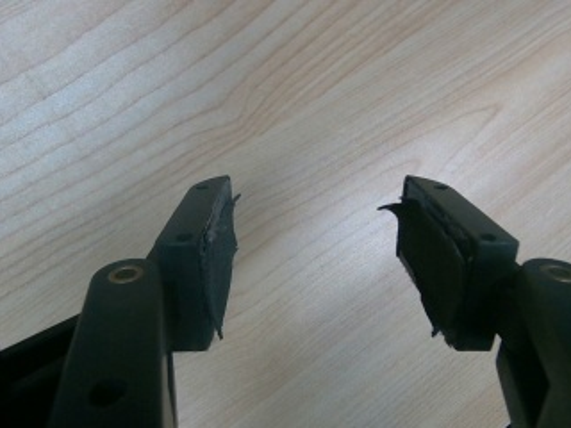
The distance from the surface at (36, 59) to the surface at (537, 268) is 174 millimetres.
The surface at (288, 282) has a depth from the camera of 162 millimetres.
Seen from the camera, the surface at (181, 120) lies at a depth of 155 millimetres.
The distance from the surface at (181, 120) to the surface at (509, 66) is 153 millimetres.
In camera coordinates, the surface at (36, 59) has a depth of 146 millimetres.
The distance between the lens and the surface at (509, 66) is 181 millimetres.
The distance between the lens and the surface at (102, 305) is 67 millimetres.
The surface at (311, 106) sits 164 millimetres from the camera.
